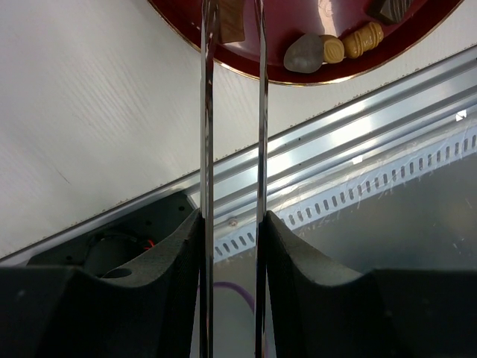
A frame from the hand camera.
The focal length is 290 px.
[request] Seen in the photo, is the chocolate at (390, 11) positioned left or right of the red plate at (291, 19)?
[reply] right
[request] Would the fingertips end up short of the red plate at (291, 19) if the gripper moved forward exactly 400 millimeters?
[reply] no
